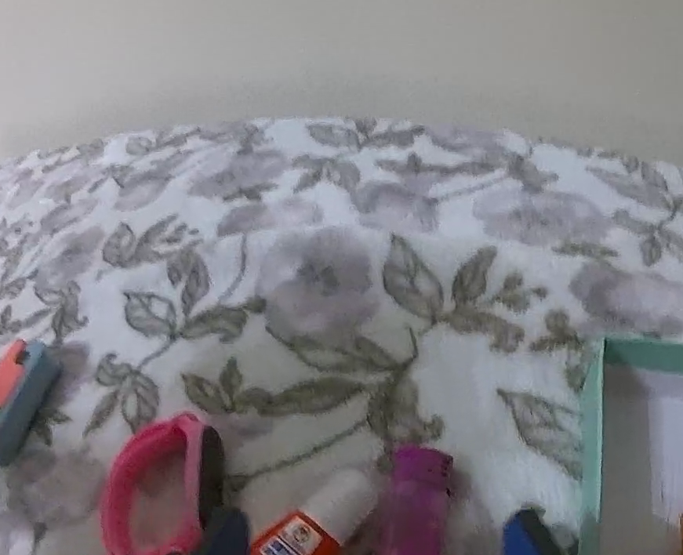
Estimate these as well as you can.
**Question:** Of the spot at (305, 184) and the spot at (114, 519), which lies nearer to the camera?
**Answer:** The spot at (114, 519) is closer.

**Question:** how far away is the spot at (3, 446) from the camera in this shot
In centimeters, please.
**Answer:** 18.8 centimeters or so.

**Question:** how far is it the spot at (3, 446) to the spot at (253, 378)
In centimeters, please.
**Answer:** 13.7 centimeters

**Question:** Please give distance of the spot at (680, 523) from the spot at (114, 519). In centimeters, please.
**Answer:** About 20.6 centimeters.

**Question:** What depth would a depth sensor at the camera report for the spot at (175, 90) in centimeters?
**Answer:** Approximately 44.9 centimeters.

